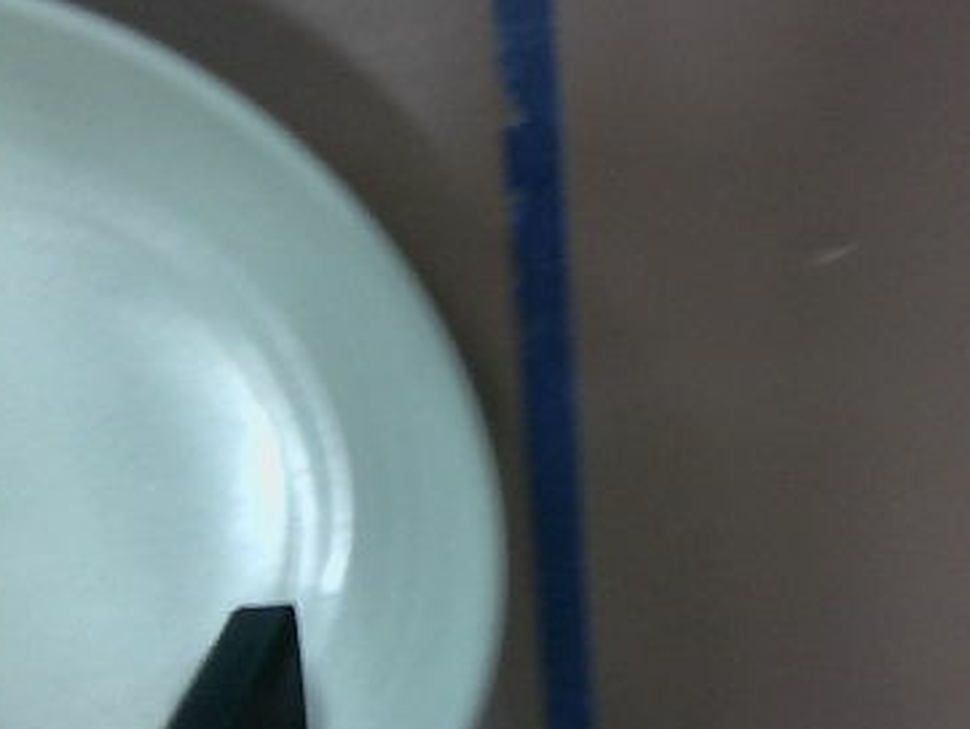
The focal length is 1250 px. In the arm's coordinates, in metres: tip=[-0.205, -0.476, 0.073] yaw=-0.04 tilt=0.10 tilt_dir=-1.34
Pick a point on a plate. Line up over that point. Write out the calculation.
Plate: pixel (76, 379)
Going straight down, the gripper lands at: (644, 429)
Error right in the image ≈ -0.100 m
Error up in the image ≈ 0.013 m
Image right, in the arm's axes = (cos(yaw), sin(yaw)) = (cos(-0.04), sin(-0.04)) = (0.999, -0.040)
Image up, in the arm's axes = (-sin(yaw), cos(yaw)) = (0.040, 0.999)
Move = error right × image right + error up × image up = -0.100 × (0.999, -0.040) + 0.013 × (0.040, 0.999) = (-0.099, 0.017) m
Goal = tip + move = (-0.205, -0.476) + (-0.099, 0.017) = (-0.304, -0.459) m
Length of the move = √((-0.099)² + 0.017²) = 0.100 m
Lined up already (within 0.02 m)? 0.100 ≥ 0.02, so no
